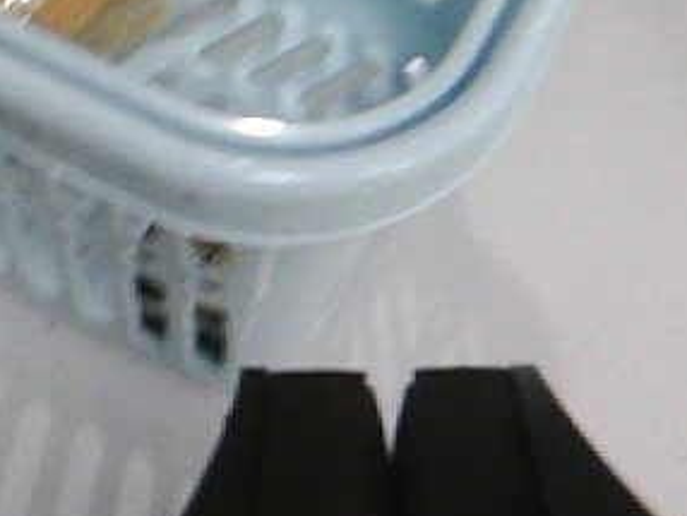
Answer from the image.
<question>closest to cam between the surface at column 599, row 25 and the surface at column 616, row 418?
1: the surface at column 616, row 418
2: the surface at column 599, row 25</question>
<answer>1</answer>
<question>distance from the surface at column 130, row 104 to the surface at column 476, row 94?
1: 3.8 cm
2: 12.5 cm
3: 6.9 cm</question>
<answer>3</answer>
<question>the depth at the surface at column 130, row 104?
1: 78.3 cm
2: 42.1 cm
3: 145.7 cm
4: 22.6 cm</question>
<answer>4</answer>
